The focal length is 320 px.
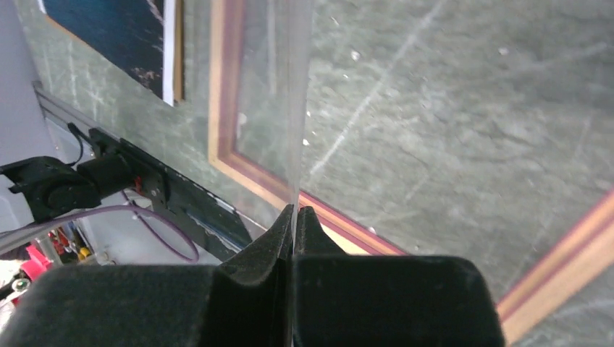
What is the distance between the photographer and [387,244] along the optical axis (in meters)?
0.296

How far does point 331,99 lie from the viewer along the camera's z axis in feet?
0.869

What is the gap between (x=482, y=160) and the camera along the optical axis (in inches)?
8.66

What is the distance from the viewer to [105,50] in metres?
0.413

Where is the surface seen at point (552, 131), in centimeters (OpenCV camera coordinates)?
(14.7, -2.5, 19.1)

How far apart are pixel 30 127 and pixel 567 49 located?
33.37 inches

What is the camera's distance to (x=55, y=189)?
1.347 ft

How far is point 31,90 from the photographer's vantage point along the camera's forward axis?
1.988 ft

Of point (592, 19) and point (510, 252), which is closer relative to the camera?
point (592, 19)

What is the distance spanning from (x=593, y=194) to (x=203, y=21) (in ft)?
1.133

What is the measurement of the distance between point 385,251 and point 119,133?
452mm

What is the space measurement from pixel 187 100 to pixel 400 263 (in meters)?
0.385

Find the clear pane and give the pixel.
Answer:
[271, 87]

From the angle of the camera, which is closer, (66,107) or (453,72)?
(453,72)

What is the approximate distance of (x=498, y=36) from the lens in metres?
0.186

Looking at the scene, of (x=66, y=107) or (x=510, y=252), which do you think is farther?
(x=66, y=107)

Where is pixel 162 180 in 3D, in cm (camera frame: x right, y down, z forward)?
(-22.4, 1.2, 46.7)

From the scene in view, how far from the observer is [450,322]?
0.030m
